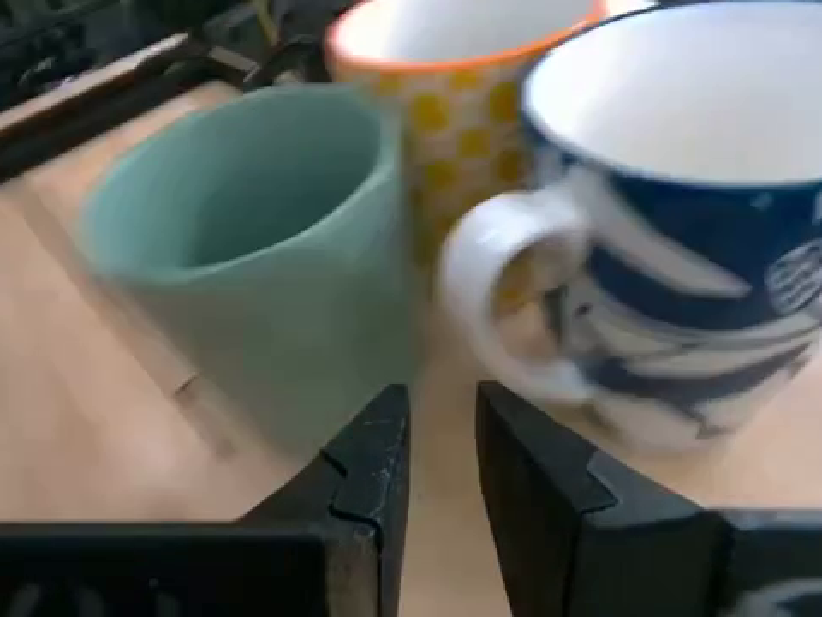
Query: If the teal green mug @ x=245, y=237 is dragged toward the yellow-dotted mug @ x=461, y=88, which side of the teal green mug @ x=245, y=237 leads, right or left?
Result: right
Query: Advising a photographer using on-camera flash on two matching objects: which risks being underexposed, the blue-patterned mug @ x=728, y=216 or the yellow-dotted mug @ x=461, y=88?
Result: the yellow-dotted mug
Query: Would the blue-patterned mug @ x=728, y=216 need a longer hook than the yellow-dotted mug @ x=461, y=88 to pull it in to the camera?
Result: no
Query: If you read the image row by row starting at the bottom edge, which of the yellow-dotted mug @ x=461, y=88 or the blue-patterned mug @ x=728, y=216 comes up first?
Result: the blue-patterned mug
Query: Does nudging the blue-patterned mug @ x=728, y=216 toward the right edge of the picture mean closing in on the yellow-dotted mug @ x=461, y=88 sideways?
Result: no
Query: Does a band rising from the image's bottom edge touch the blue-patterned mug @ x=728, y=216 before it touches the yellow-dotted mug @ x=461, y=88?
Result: yes
